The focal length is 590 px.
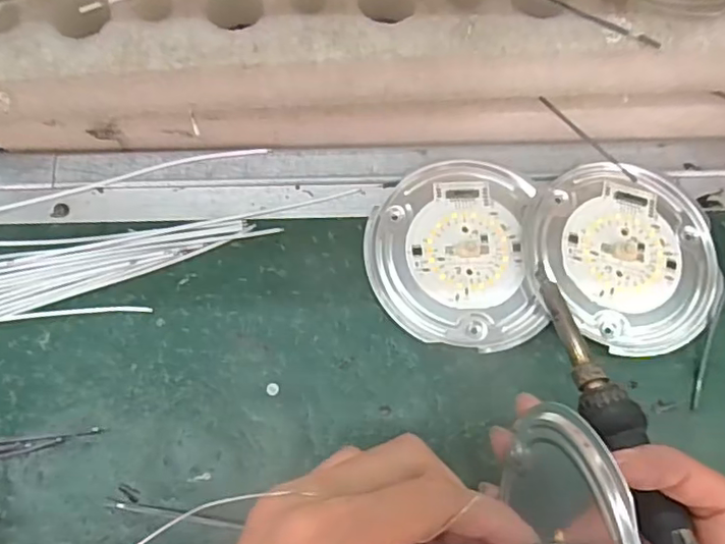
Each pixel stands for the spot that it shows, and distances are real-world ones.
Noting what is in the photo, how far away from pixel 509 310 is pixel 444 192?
0.238ft

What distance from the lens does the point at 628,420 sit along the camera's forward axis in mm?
231

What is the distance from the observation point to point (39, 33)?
0.262 m

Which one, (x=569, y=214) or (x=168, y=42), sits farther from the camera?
(x=569, y=214)

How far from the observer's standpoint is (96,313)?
0.302 metres

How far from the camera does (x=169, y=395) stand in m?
0.290

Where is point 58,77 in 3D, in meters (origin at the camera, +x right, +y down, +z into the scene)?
(-0.136, -0.087, 0.258)

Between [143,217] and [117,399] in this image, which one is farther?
[143,217]

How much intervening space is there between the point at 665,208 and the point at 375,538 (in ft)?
0.833

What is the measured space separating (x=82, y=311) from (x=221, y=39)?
0.155m

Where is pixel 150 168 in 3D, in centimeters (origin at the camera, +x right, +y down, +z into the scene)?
(-11.8, -5.8, 32.4)

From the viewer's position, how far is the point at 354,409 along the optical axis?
297 millimetres

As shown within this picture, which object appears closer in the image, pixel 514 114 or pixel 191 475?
pixel 191 475

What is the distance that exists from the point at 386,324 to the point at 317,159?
10.1cm

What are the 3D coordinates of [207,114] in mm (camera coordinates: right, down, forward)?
(-79, -80, 299)

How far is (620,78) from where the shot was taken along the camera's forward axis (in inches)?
11.53

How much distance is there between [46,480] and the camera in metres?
0.276

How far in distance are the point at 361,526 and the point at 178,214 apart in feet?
0.682

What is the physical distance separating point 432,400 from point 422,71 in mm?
159

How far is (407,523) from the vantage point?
180 mm

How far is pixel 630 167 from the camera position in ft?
1.103

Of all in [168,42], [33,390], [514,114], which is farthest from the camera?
[514,114]

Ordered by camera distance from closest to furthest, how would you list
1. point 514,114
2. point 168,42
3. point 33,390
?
point 168,42, point 33,390, point 514,114
